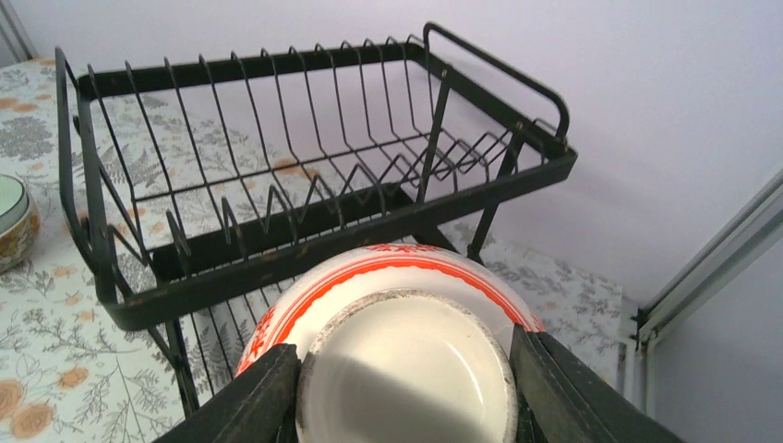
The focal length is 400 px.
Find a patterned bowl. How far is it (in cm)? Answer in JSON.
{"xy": [20, 221], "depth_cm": 40.3}
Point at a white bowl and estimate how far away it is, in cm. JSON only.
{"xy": [406, 378], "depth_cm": 9.2}
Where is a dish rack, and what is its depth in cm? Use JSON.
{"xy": [430, 170], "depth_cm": 41.9}
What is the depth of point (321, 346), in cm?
9.0
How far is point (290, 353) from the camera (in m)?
0.088
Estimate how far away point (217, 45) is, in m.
0.567
